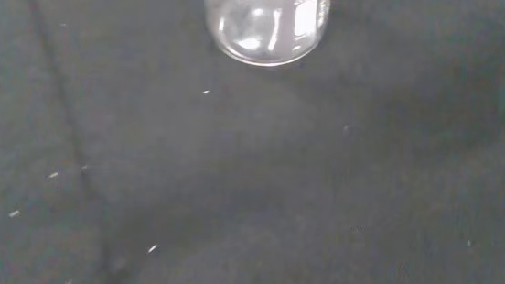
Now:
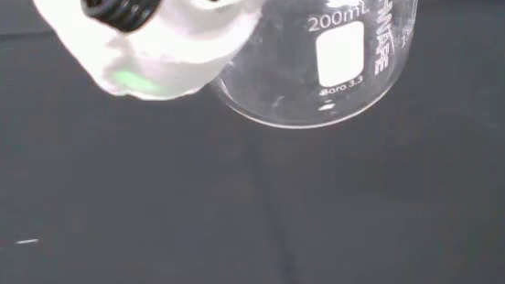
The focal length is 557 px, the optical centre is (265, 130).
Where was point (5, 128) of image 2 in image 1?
out of view
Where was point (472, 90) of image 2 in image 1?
out of view
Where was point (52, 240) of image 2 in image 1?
out of view
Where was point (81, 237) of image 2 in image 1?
out of view
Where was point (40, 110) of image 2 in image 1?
out of view
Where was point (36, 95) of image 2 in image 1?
out of view
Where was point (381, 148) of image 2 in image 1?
out of view
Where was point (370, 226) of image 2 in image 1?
out of view
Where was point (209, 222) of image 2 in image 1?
out of view
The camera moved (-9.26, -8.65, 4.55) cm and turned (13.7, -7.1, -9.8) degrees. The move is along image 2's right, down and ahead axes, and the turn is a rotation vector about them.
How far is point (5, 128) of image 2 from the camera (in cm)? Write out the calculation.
In image 1: out of view, so can't triangulate
Depth by eye ≈ 36.1 cm
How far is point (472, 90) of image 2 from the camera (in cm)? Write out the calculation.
In image 1: out of view, so can't triangulate
Depth by eye ≈ 40.9 cm
